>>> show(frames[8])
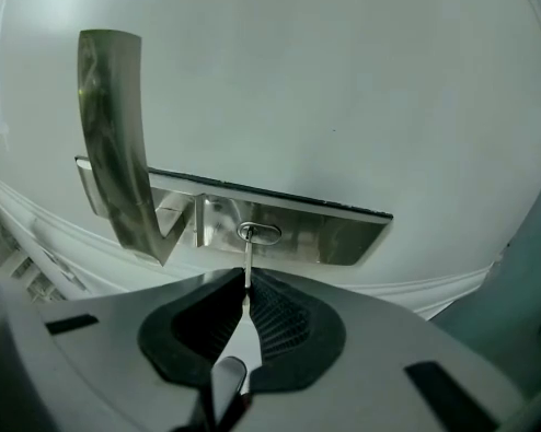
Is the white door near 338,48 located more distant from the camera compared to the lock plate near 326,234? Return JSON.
{"result": false}
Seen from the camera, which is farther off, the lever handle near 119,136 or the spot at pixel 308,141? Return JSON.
{"result": "spot at pixel 308,141"}
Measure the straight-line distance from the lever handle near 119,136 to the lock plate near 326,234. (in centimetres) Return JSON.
{"result_cm": 15.9}
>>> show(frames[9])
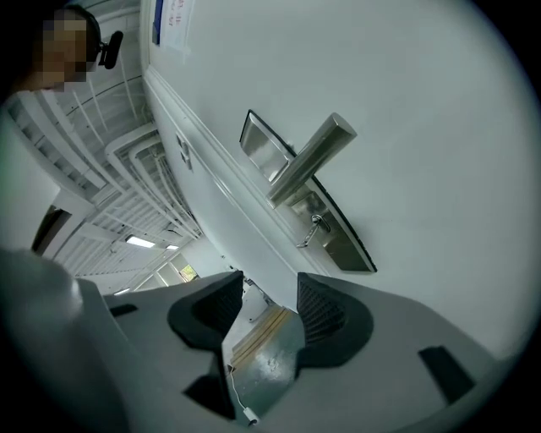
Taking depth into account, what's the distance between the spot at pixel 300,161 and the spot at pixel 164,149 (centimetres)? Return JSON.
{"result_cm": 158.6}
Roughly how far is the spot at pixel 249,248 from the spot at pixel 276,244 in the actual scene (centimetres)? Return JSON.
{"result_cm": 38.3}
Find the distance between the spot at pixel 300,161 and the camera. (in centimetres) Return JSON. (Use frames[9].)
{"result_cm": 9.4}
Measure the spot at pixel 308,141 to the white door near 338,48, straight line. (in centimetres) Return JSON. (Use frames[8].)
{"result_cm": 6.4}
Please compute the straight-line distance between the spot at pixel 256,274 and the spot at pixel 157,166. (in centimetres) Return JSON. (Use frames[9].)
{"result_cm": 157.4}
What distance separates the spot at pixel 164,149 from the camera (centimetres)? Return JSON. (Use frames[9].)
{"result_cm": 102.3}
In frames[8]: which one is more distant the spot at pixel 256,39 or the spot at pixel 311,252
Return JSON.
{"result": "spot at pixel 311,252"}
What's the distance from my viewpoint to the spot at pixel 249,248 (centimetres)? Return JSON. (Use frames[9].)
{"result_cm": 67.0}
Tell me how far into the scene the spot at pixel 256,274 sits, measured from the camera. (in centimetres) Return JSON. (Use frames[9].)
{"result_cm": 111.9}
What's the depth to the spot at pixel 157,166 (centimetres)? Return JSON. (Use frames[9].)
{"result_cm": 110.2}
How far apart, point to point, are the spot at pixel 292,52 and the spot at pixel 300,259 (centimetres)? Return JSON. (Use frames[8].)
{"result_cm": 17.1}
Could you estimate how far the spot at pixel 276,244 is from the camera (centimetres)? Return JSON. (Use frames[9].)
{"result_cm": 32.9}
